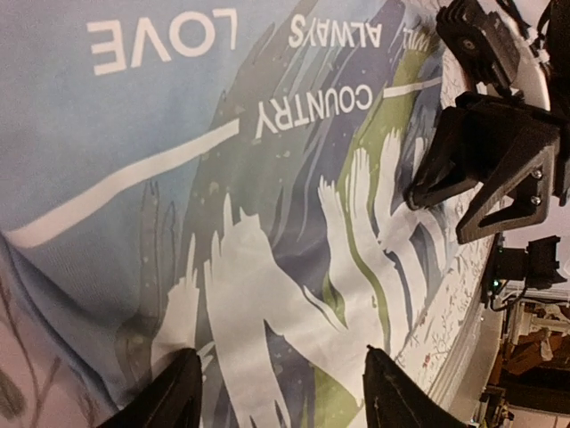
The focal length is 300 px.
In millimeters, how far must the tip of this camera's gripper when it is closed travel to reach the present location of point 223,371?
31

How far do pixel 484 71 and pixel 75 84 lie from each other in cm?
19.4

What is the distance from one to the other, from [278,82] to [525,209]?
16.8 centimetres

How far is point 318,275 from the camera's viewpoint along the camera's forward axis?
0.142 m

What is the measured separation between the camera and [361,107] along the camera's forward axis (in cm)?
14.9

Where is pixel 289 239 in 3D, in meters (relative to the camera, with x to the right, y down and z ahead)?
(0.003, 0.013, 0.129)

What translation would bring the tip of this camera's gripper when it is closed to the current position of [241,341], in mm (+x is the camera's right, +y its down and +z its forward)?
(-17, 1, 21)

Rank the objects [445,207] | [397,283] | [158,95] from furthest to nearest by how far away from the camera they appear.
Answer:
1. [445,207]
2. [397,283]
3. [158,95]

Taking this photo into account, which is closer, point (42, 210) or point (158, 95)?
point (42, 210)

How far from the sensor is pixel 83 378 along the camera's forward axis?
74 mm

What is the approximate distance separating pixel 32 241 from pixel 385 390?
0.361ft

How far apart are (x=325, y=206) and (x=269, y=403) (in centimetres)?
9.8

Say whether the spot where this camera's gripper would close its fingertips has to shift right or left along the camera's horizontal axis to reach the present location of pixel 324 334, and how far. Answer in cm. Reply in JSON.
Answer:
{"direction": "right", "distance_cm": 2.1}

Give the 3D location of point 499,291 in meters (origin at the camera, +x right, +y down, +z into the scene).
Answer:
(0.409, 0.153, 0.459)

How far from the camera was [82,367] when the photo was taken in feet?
0.246

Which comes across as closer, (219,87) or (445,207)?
(219,87)

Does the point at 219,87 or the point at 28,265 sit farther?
the point at 219,87

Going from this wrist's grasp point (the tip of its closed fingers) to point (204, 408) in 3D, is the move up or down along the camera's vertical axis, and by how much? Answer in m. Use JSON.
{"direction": "down", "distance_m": 0.028}

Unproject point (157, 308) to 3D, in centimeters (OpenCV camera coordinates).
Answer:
(-4.2, 3.3, 9.2)

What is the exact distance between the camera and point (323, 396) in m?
0.146

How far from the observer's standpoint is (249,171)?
0.372 ft

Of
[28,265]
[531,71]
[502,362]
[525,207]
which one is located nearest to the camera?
[28,265]

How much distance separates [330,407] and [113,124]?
17.6 centimetres

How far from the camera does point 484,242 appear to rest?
0.426 metres

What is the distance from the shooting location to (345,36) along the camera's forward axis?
13.4 centimetres

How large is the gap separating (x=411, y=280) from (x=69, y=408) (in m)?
0.223

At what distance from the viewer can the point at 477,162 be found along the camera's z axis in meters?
0.196
